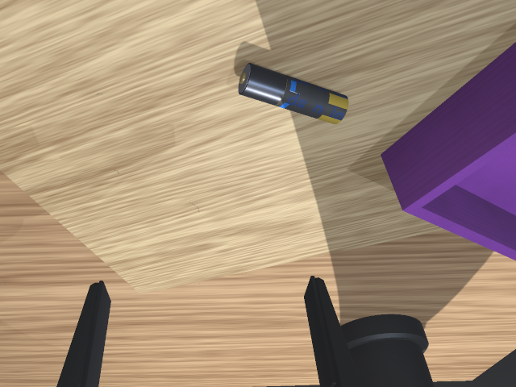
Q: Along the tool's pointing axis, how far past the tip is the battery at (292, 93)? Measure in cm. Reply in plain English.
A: The axial distance from the jaws to the battery at (292, 93) is 9.0 cm.
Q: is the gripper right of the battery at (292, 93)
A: Nope.
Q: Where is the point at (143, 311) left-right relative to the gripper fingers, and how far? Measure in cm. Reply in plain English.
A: Centering the tool tip on the point at (143, 311) calls for a sideways translation of 6.0 cm to the left.
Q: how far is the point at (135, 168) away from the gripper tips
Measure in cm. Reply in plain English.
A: The point at (135, 168) is located 12.3 cm from the end effector's fingertips.
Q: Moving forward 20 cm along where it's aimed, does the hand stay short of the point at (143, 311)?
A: Nope.
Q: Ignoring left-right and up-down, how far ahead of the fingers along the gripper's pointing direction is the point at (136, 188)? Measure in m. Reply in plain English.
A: Only counting the approach direction, the point at (136, 188) is forward of the fingertip plane by 0.105 m.
